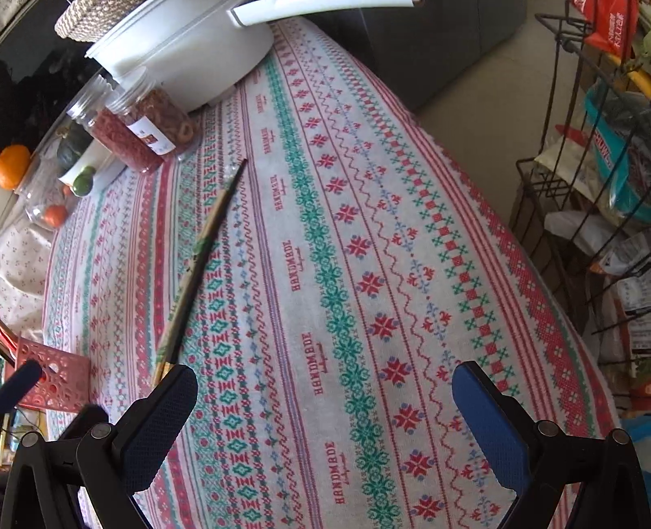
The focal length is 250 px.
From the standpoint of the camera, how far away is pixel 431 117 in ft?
1.952

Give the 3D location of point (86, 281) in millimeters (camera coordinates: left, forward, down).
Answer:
(319, 304, 10)

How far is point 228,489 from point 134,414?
15.4 cm

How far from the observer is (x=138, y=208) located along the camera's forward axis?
0.309 m

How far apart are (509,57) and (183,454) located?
3.782ft

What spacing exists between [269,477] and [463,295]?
0.169 meters

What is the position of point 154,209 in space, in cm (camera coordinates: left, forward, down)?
(19.8, 29.7, -7.4)

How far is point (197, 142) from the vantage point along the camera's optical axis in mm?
311

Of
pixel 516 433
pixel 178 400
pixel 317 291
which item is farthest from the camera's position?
pixel 317 291

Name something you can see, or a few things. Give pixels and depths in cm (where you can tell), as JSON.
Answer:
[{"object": "chopsticks", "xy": [195, 261], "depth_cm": 24.2}, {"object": "holder", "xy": [53, 381]}]

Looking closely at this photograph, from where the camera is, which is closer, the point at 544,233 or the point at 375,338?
the point at 375,338

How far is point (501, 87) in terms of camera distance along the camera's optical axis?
0.584 m

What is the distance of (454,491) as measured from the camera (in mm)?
123

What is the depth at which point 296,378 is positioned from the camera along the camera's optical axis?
18.4 cm

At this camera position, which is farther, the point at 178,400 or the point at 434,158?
the point at 434,158

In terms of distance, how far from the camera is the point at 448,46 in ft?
1.608

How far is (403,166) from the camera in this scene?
21.3cm

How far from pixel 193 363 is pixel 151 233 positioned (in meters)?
0.161
